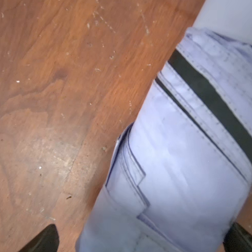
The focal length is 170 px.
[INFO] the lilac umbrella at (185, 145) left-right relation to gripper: Right
